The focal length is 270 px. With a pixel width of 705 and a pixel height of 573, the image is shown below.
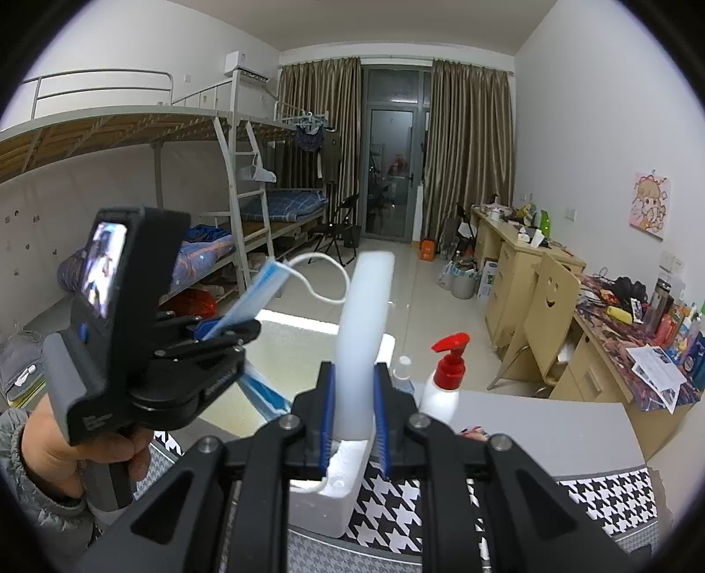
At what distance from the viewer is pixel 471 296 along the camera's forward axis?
2.360 metres

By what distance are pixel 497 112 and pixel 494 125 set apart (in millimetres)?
205

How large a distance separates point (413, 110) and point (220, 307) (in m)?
3.381

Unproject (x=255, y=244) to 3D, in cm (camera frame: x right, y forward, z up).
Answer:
(-79.0, 206.7, 45.3)

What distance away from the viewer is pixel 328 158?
3052mm

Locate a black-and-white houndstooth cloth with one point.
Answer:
(595, 498)

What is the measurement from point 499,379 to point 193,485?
5.418ft

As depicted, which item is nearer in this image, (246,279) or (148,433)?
(148,433)

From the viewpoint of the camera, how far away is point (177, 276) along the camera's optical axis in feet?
3.853

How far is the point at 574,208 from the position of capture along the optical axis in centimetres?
141.3

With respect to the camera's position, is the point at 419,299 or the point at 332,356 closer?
the point at 332,356

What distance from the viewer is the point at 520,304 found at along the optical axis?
4.965ft

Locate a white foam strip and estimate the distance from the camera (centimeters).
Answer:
(365, 335), 12.4 centimeters

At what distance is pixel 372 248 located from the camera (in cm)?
348.7

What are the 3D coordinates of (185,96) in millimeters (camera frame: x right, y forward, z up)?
(-1377, 1408, 1669)

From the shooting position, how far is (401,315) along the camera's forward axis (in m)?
2.074

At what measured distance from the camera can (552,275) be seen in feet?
2.838

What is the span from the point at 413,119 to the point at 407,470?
3.934 meters

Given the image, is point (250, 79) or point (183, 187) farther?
point (250, 79)
